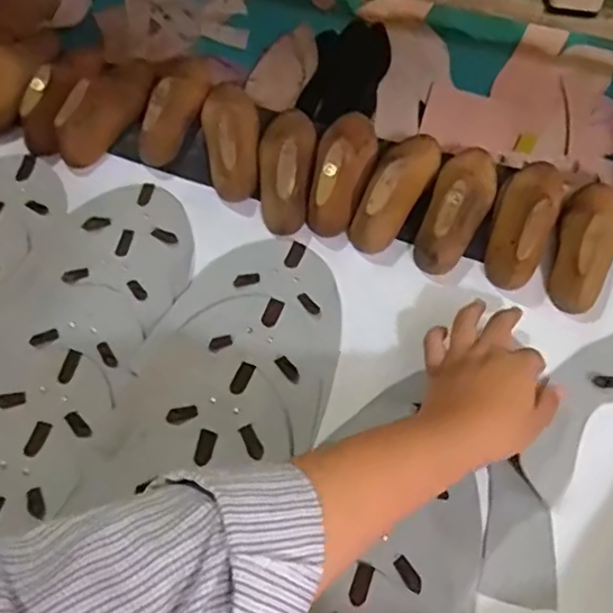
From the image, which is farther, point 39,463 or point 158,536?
point 39,463

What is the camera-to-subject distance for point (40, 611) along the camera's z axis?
0.222 metres

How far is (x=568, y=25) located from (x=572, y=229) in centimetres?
19.1

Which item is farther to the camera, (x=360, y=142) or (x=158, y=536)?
(x=360, y=142)

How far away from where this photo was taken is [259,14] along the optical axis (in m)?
0.923

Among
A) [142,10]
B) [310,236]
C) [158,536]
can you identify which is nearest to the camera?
[158,536]

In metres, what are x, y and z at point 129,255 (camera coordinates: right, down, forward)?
(-0.152, -0.044, 0.545)

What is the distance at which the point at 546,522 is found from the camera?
1.437 ft

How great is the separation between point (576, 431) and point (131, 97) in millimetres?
495

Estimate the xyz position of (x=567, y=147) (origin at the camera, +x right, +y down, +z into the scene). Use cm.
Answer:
(32.4, -19.7, 78.5)

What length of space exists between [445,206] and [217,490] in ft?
1.042

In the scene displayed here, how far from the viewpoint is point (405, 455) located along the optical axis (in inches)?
14.49

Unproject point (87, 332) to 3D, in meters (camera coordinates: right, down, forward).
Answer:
(-0.176, 0.021, 0.507)

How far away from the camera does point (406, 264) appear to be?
0.545 meters

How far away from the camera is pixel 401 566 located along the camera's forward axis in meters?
0.420

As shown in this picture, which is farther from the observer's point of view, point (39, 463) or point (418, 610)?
point (39, 463)

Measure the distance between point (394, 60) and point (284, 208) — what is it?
43.2 centimetres

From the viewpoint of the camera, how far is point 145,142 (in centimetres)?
57.0

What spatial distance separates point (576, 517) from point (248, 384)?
0.253 meters

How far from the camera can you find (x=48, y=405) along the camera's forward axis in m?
0.482

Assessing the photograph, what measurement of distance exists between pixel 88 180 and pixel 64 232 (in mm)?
62

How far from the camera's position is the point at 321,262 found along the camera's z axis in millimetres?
545

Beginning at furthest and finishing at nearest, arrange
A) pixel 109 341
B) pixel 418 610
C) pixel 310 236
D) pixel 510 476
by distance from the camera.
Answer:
pixel 310 236 > pixel 109 341 > pixel 510 476 > pixel 418 610
